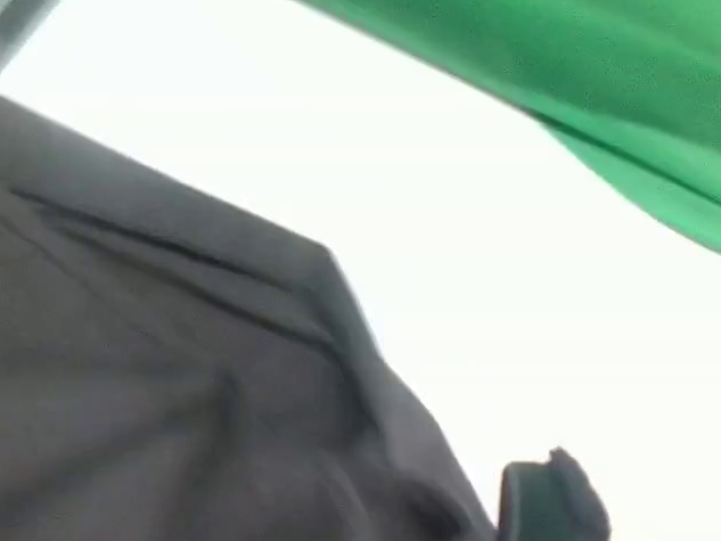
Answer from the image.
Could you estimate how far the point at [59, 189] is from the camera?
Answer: 34.8 cm
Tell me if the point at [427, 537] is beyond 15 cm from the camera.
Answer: Yes
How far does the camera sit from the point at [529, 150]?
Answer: 36.4 cm
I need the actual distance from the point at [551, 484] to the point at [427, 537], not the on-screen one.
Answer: 21.6 cm
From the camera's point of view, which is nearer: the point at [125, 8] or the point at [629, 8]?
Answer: The point at [629, 8]
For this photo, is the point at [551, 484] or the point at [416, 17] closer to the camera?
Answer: The point at [551, 484]
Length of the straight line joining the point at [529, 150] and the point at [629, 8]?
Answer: 6.6 cm
